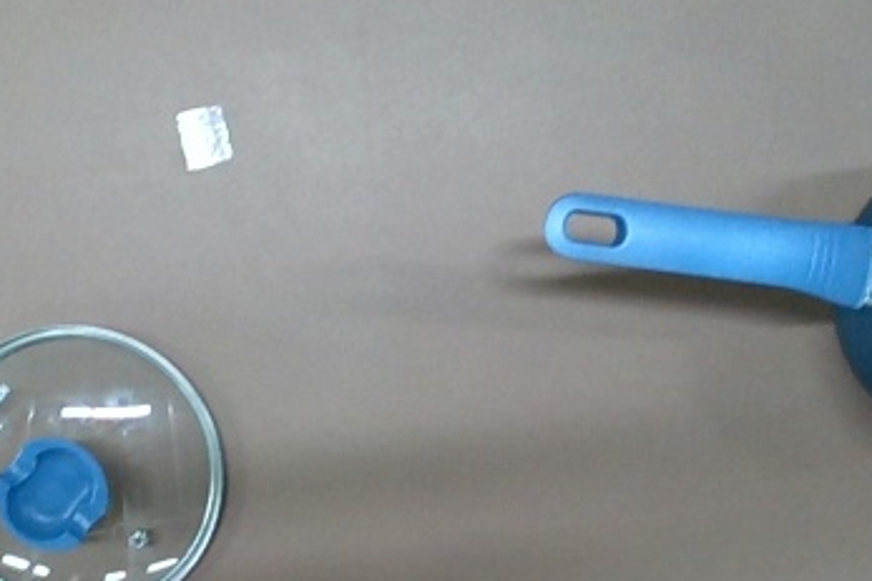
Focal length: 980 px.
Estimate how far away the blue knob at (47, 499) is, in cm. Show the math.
Real size ≈ 5.9 cm
Opposite edges: (18, 536), (88, 451)
Size in pixels = √((88 − 18)² + (536 − 451)²) = 110 px
Distance from the camera = focal length × real size ÷ size in pixels = 980 × 5.9 ÷ 110 = 52.6 cm
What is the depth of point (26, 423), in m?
0.56
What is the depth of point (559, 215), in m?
0.43
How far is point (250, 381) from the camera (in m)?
0.55
